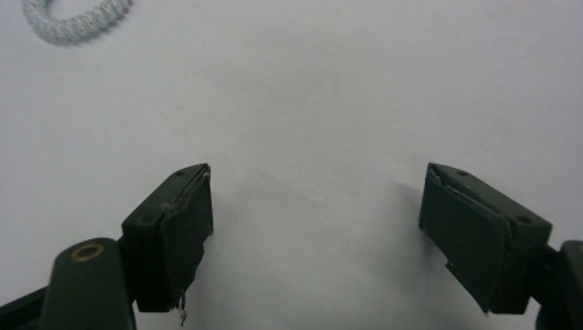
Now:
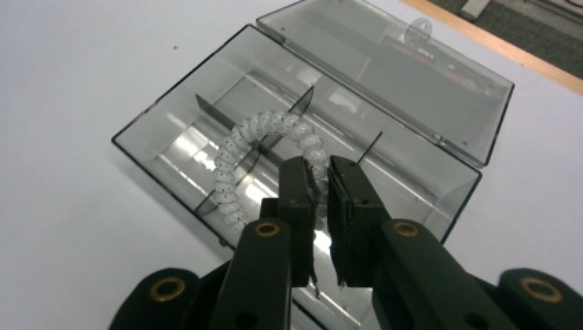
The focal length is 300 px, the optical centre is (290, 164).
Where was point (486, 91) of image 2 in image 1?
out of view
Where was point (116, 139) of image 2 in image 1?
out of view
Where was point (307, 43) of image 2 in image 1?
out of view
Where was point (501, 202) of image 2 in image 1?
out of view
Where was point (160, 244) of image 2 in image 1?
out of view
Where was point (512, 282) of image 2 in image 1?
on the gripper
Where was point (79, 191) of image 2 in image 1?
out of view
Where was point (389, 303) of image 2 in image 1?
on the gripper
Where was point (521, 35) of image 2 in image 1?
out of view
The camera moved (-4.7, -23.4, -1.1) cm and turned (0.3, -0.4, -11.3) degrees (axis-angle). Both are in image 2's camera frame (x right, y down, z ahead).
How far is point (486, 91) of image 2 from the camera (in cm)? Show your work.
Same point in image 1: out of view, so can't triangulate
Depth ≈ 24.6 cm
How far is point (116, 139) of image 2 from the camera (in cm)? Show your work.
Same point in image 1: out of view, so can't triangulate
Depth ≈ 17.4 cm
